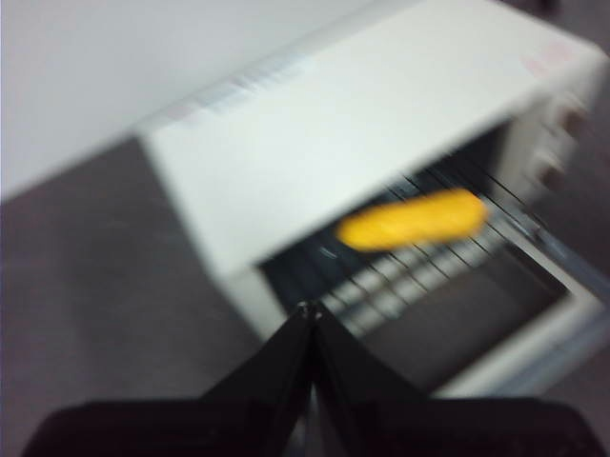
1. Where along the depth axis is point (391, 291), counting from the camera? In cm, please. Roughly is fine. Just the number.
49
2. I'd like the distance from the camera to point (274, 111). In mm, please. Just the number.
387
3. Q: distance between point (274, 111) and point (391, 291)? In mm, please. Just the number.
236
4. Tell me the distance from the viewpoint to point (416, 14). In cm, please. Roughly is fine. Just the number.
43
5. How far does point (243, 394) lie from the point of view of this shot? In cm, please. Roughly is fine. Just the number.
8
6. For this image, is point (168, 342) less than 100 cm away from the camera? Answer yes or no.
yes
